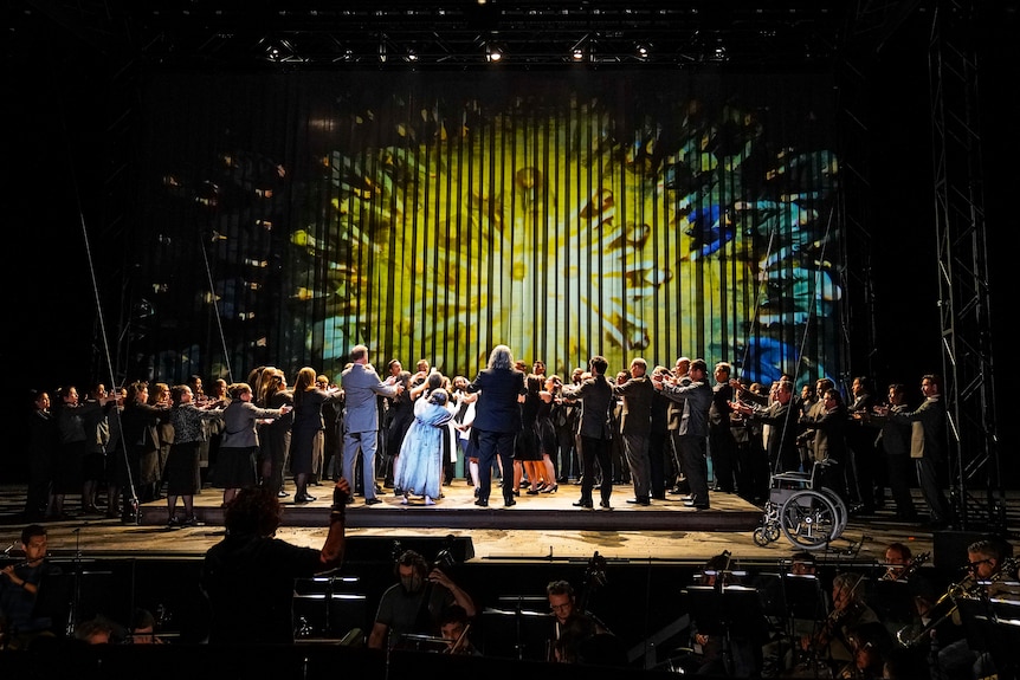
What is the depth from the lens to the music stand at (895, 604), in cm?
453.5
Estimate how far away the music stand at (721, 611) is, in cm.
383.6
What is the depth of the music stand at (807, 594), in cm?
433.6
